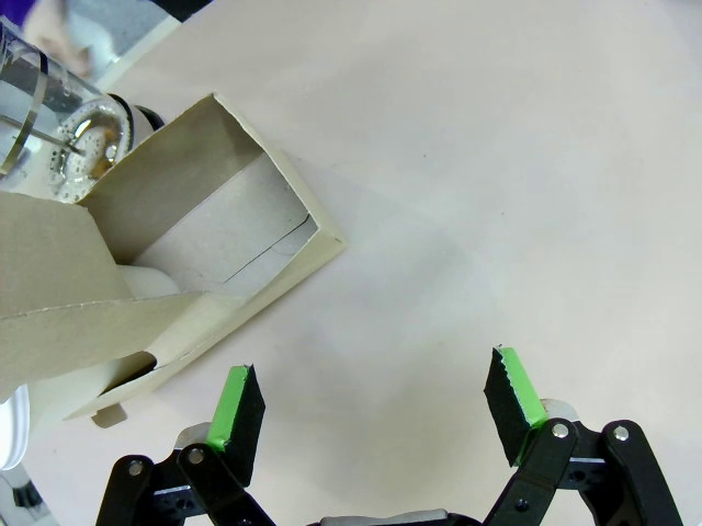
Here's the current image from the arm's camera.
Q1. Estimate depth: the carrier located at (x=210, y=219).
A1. 26 cm.

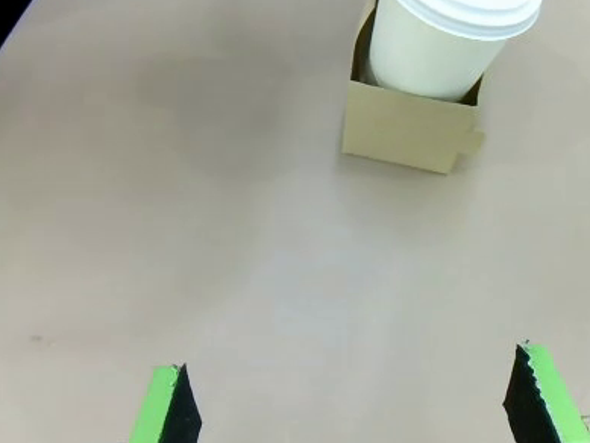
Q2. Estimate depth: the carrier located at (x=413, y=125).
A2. 35 cm.

